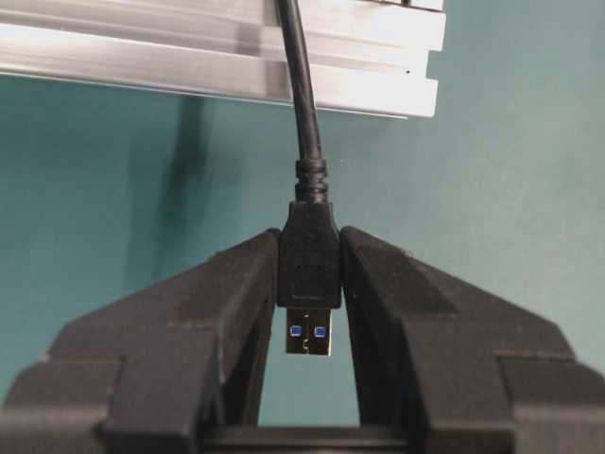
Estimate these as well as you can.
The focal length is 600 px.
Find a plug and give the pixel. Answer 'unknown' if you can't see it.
(x=308, y=274)
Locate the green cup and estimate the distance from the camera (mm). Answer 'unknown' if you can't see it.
unknown
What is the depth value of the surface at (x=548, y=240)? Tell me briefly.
The camera is separated from the surface at (x=548, y=240) by 219mm.
